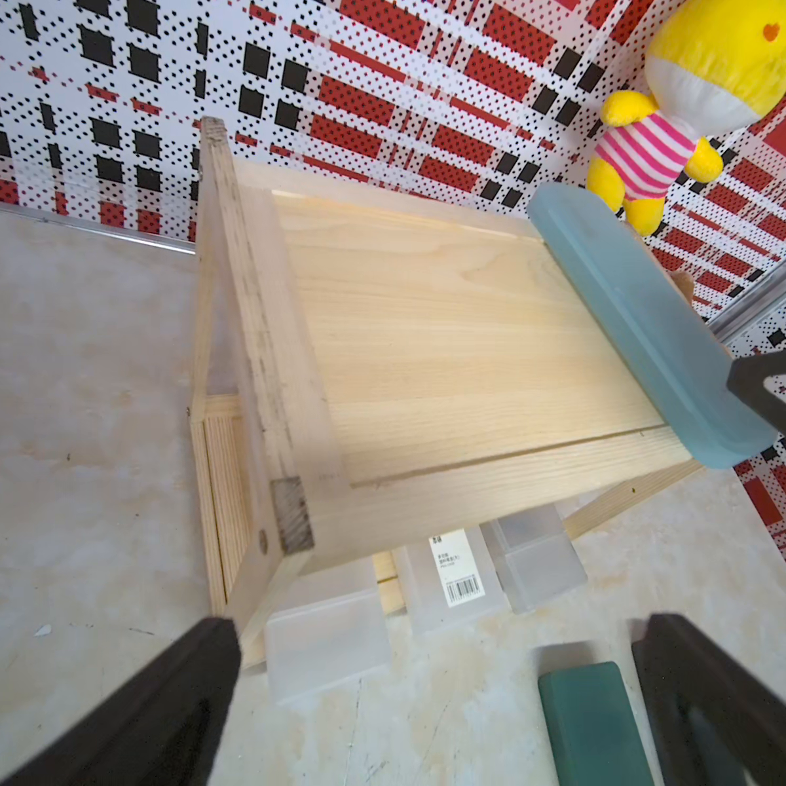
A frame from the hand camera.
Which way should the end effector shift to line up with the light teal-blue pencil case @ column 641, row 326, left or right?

Right.

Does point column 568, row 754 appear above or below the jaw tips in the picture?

Below.

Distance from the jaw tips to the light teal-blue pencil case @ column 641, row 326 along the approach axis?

Around 19.5 cm.

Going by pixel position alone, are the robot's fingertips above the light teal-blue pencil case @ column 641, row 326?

No.

